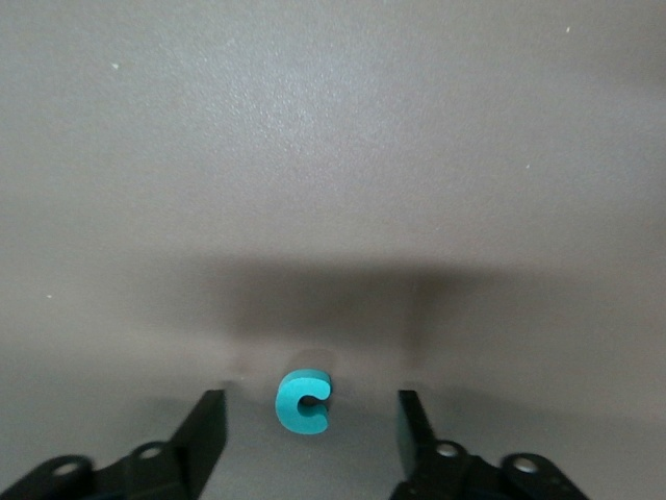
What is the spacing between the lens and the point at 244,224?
155 millimetres

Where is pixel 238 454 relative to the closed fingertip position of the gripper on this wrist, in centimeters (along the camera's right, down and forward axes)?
(-3.1, 2.3, 0.6)

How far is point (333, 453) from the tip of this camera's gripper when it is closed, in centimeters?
2.5

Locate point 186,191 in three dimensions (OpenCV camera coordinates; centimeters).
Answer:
(-5.7, -2.4, 15.2)

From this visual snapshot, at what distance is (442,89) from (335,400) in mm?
129

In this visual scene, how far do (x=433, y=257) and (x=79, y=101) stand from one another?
144mm

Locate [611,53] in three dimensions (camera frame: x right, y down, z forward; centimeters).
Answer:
(10.0, -7.3, 14.6)

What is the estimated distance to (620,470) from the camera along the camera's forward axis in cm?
17.4

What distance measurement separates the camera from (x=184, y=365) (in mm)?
163

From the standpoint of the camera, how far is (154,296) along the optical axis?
0.520 ft

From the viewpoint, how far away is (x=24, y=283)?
0.515 ft

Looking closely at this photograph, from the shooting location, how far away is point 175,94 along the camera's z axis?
0.480 feet

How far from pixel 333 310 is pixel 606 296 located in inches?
4.32

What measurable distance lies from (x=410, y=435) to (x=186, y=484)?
0.223ft

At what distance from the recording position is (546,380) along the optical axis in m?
0.167

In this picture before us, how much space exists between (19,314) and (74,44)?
10.5 cm

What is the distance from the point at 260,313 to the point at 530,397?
117 millimetres

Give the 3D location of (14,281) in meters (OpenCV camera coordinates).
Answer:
(-0.126, 0.011, 0.157)

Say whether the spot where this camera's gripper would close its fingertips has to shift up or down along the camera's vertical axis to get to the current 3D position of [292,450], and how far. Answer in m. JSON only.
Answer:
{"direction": "down", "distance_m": 0.021}

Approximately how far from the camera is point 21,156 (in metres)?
0.149

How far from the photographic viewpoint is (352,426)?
169mm

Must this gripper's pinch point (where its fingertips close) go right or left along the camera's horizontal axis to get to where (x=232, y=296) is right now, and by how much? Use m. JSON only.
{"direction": "left", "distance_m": 0.031}
